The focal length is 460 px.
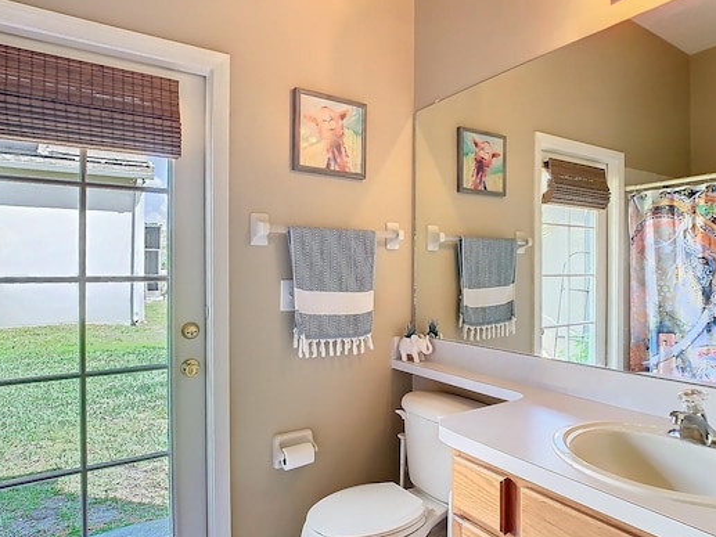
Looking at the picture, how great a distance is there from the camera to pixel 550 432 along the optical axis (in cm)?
114

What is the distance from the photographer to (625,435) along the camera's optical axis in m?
1.14

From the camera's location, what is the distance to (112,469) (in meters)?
1.60

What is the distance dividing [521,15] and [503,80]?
230mm

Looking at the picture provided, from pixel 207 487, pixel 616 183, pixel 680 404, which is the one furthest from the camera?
pixel 207 487

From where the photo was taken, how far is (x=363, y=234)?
1965 mm

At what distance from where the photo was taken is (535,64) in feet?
5.56

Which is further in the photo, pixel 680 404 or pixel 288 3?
pixel 288 3

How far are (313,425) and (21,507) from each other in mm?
986

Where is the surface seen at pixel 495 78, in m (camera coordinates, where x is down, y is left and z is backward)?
(-0.76, -0.55, -1.85)

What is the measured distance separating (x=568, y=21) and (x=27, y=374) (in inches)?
84.1

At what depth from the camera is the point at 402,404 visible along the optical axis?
1973mm

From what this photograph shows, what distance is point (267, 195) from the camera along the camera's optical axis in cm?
182

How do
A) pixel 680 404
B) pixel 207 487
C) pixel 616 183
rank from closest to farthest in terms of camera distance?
pixel 680 404 < pixel 616 183 < pixel 207 487

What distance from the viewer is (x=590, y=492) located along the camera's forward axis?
853 mm

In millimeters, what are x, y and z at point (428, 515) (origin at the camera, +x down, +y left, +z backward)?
(864, -249, -1570)

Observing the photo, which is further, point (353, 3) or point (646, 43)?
point (353, 3)

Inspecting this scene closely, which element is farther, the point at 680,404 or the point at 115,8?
the point at 115,8

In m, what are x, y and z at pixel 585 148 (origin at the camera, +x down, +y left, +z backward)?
(-0.41, -0.78, -1.55)

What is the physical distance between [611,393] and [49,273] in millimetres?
1818

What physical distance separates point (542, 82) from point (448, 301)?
0.96 metres

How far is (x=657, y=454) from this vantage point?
1.09m

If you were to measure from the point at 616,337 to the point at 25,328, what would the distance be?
1862 millimetres
